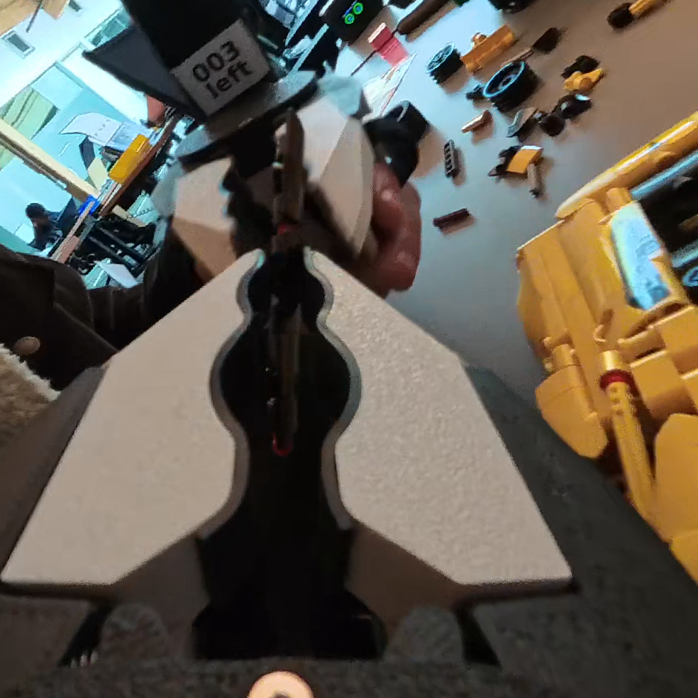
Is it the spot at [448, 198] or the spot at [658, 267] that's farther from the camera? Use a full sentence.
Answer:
Checking the spot at [448, 198] against the spot at [658, 267], the farther from the camera turns out to be the spot at [448, 198].
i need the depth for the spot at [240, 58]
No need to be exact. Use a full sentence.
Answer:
The camera sees the spot at [240, 58] at a depth of 25 cm.
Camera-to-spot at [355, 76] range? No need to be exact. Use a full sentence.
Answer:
The distance from the camera to the spot at [355, 76] comes out to 71 cm.
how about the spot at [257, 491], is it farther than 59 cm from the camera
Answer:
No.
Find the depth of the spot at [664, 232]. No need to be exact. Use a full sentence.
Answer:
The camera is separated from the spot at [664, 232] by 17 cm.
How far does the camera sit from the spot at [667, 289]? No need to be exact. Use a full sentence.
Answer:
The picture puts the spot at [667, 289] at a depth of 14 cm.
